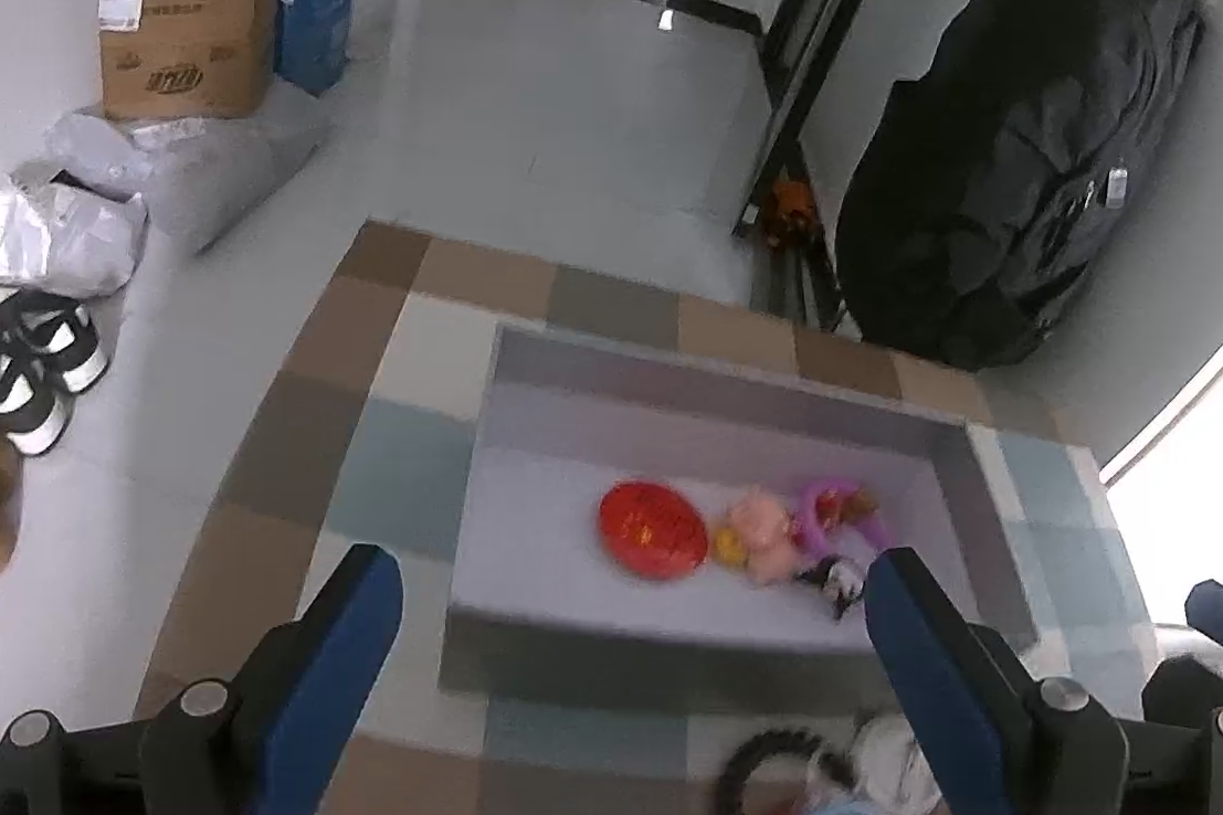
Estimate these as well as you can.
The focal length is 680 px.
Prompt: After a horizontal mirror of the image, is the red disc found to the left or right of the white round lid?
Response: right

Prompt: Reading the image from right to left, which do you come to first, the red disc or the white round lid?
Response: the white round lid

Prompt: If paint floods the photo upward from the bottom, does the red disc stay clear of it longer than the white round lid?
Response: yes

